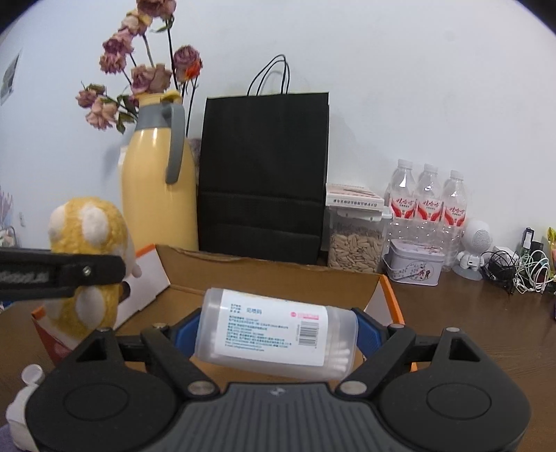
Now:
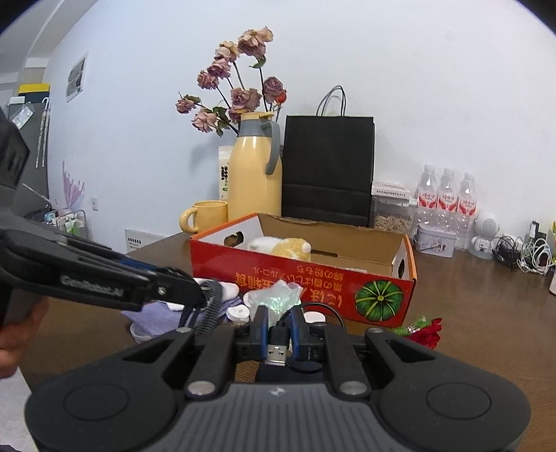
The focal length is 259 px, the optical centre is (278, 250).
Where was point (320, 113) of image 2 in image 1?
[254, 93]
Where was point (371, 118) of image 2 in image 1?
[324, 95]
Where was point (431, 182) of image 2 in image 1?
[407, 183]
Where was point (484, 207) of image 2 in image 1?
[473, 215]
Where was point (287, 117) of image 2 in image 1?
[208, 101]
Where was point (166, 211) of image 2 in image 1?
hidden
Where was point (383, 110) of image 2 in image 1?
[341, 89]
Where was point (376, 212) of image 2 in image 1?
[332, 228]
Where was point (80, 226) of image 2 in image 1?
[11, 245]
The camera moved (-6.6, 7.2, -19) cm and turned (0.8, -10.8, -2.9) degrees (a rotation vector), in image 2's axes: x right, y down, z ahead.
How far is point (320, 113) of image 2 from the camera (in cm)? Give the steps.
Match in image 1: (254, 93)
Lens distortion: too large to triangulate
Depth by eye ≈ 70.2 cm
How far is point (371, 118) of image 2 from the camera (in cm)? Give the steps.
Match in image 1: (324, 95)
Lens distortion: too large to triangulate
Depth by eye ≈ 54.9 cm
